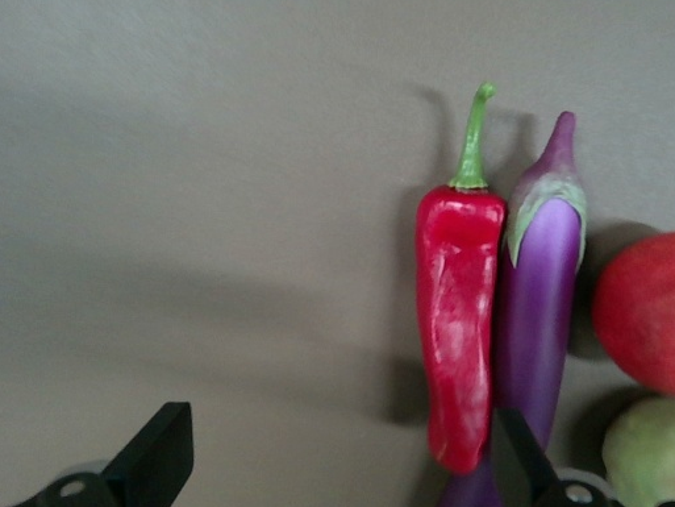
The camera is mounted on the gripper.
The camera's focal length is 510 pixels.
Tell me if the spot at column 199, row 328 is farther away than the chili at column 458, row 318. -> yes
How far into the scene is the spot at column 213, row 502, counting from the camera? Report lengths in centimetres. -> Approximately 29.6 cm.
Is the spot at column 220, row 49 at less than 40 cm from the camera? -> yes
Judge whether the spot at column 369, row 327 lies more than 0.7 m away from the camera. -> no
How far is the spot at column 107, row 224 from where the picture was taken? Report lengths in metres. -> Looks like 0.263 m.
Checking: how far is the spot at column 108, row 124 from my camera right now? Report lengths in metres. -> It's roughly 0.252 m from the lens.
